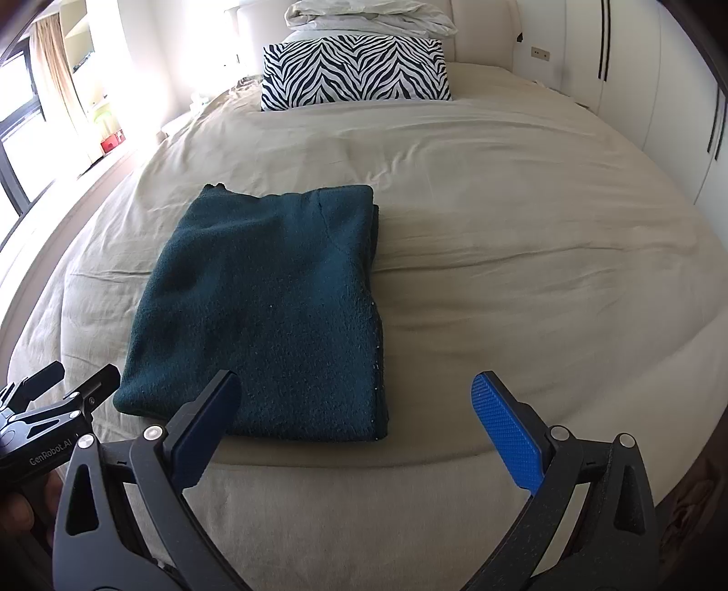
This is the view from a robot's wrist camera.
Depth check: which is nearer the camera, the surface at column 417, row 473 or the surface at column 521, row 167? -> surface at column 417, row 473
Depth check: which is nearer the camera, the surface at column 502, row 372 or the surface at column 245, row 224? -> surface at column 502, row 372
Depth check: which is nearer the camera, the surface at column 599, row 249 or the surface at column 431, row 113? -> surface at column 599, row 249
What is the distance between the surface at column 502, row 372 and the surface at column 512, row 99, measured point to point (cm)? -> 95
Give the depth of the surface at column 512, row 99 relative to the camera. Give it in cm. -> 67
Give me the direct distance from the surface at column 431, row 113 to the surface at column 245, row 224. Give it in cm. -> 56
